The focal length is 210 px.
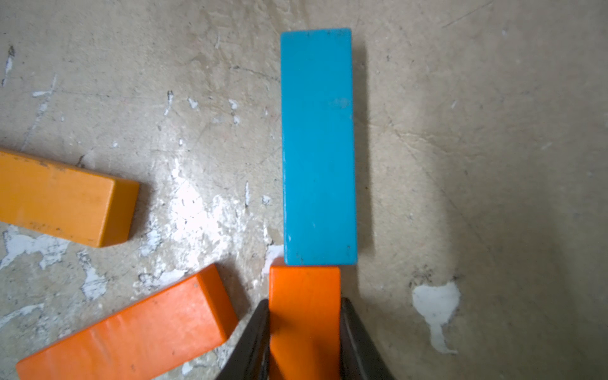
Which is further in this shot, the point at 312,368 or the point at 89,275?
the point at 89,275

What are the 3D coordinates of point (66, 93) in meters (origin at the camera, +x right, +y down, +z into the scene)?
(-0.120, -0.045, 0.108)

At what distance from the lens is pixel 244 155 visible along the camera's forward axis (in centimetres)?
10.2

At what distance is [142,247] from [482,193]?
0.529 feet

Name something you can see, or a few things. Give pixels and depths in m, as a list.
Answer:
- light blue block (318, 148): 0.085 m
- orange block (304, 289): 0.085 m

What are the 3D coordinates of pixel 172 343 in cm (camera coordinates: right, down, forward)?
(-5.3, 5.9, 8.7)

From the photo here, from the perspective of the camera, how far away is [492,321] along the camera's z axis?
9.5cm

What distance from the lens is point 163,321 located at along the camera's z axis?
0.09 meters

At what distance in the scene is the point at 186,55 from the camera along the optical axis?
105 mm

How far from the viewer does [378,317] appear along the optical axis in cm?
9.6

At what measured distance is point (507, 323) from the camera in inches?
3.71

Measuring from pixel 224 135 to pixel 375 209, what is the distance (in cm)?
7.9

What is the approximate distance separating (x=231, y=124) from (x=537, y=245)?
14.9cm

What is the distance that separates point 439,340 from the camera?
0.313 feet

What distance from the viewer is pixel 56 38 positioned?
4.30 inches

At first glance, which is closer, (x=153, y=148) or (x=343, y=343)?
(x=343, y=343)

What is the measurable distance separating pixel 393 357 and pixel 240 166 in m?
0.11
